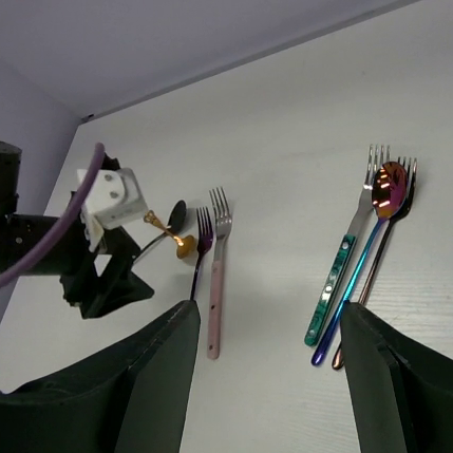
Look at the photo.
Looking at this photo's reflection in a mirror, which side of the picture is the iridescent pink spoon near (390, 190) on, right or left?
left

Judged from the camera's view, is the sentence 'the iridescent pink spoon near (390, 190) is not on the gripper's right' false or true?
false

